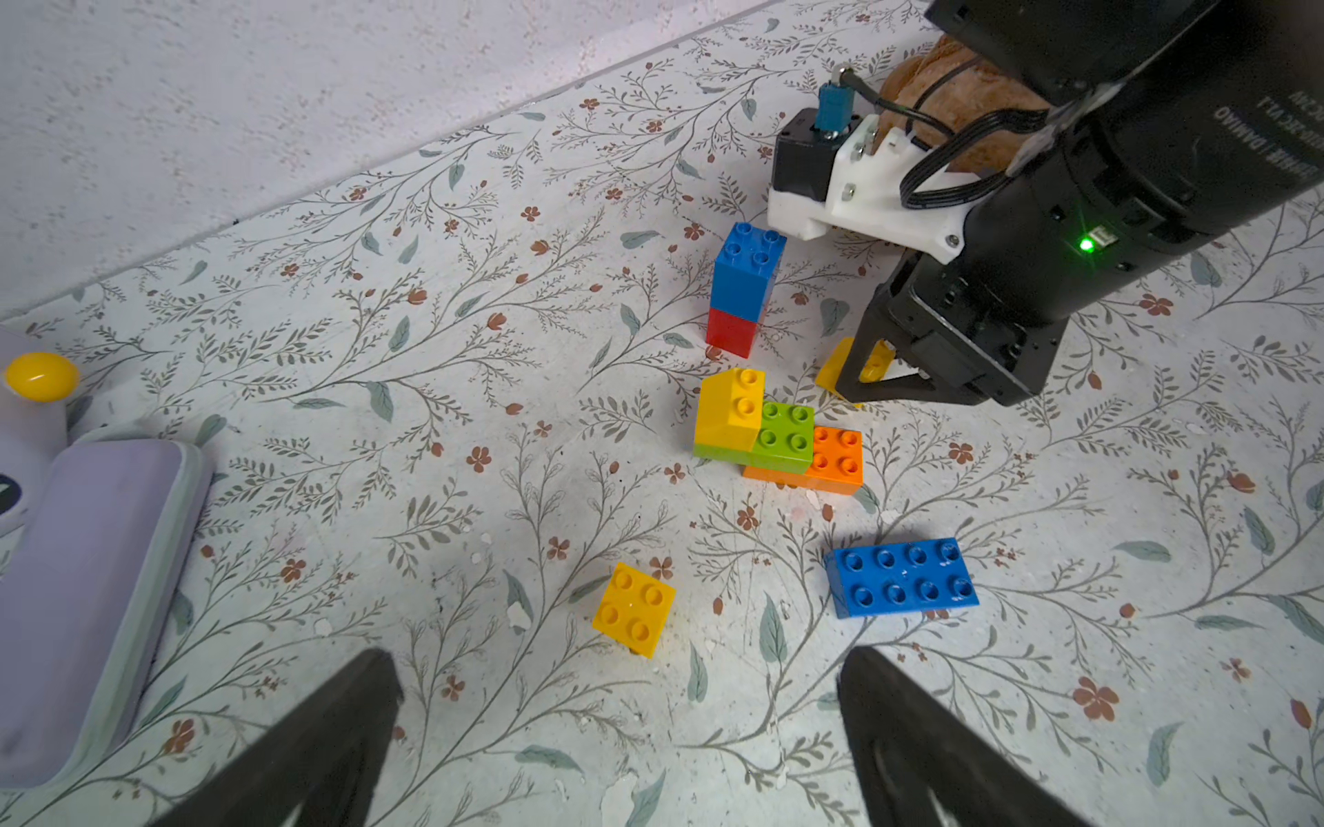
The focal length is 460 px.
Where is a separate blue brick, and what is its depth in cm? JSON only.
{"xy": [894, 578], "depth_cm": 23.5}
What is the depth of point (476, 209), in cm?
40.7
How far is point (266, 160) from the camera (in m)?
0.42
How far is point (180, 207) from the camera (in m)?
0.42
